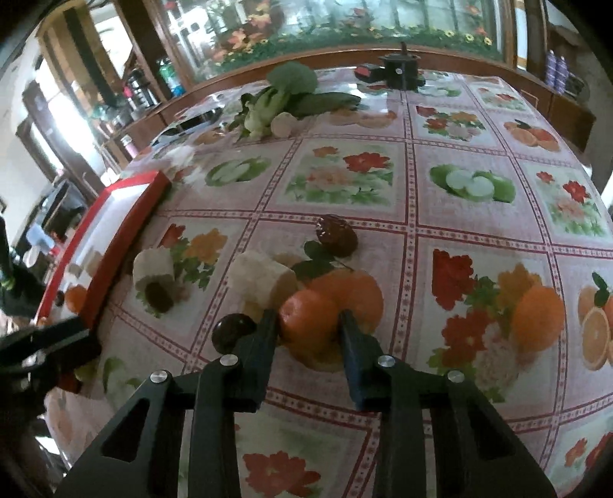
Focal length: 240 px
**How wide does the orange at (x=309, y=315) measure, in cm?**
about 2.7 cm

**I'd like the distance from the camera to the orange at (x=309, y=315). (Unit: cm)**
about 10.6 cm

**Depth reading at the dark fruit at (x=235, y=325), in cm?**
about 12.2 cm

